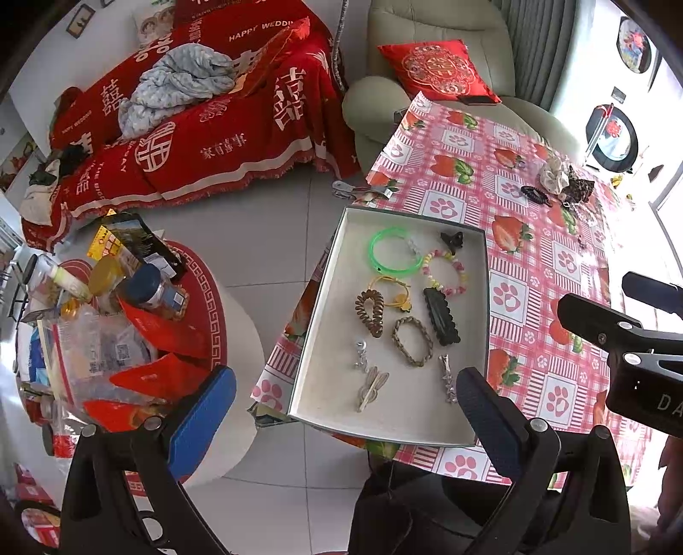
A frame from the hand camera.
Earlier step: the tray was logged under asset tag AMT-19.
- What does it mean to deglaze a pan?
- Loosening browned bits with liquid
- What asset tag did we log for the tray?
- AMT-19
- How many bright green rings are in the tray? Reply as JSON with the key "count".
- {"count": 1}
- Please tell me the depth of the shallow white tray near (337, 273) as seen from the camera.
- That's 360 millimeters.
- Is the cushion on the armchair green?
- No, the cushion on the armchair is red.
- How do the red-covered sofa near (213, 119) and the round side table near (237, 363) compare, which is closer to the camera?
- The round side table is the nearer one.
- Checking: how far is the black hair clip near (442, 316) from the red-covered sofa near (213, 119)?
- 1145 millimeters
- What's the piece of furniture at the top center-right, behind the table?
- A beige armchair
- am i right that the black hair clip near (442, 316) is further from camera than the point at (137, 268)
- no
